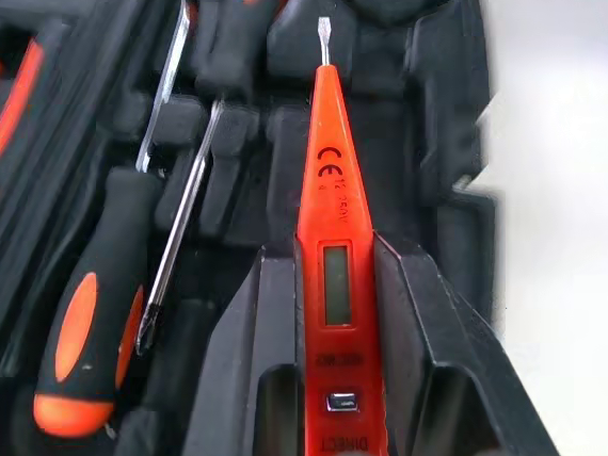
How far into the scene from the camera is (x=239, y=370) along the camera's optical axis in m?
0.060

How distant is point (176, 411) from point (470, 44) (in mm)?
164

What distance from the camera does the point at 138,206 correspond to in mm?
140

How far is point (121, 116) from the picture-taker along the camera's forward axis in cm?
15.7

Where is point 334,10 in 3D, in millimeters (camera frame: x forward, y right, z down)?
(175, 13, -91)

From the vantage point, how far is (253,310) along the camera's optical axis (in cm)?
7.0

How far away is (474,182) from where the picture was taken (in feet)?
0.538

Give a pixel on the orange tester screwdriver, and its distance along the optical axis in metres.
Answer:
[333, 257], 0.089 metres

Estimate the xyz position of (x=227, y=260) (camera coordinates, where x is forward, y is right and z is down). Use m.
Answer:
(0.141, -0.026, 0.011)

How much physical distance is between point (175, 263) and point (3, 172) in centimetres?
6.8

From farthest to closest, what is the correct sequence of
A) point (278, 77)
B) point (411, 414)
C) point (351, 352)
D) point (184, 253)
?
point (278, 77) → point (184, 253) → point (351, 352) → point (411, 414)

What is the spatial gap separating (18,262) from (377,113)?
0.134 metres

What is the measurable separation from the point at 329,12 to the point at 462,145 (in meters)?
0.082

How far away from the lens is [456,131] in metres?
0.144

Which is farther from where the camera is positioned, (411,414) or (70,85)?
(70,85)

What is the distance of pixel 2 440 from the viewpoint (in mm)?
112

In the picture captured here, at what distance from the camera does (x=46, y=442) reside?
0.116 m
